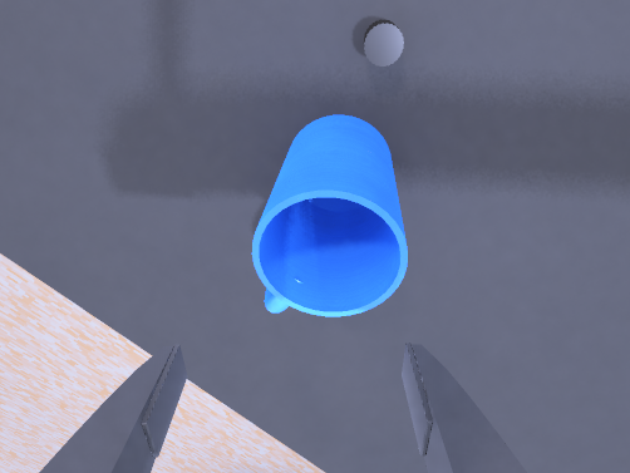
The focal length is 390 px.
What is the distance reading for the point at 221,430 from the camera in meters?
2.19

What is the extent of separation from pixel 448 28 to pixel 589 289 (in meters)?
0.21

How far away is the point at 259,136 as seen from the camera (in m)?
0.24

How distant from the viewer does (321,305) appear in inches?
7.26

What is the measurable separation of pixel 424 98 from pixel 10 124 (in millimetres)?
259

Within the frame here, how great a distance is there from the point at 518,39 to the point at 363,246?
132mm

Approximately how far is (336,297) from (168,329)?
21.6 cm

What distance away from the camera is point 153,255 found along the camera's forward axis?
0.987 ft

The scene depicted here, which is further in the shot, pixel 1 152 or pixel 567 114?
pixel 1 152

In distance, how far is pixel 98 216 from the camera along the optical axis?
0.29 metres

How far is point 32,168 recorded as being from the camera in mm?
269

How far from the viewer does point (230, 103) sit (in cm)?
23.2

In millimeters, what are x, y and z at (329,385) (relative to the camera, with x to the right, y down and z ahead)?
(14, 141, 368)

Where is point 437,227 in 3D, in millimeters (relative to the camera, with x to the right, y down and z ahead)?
(83, -6, 264)

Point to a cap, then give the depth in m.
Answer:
(383, 43), 0.188 m

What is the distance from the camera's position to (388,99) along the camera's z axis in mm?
222

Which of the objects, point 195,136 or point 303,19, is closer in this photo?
point 303,19

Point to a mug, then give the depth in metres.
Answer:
(331,233), 0.237 metres

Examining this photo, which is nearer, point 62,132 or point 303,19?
point 303,19
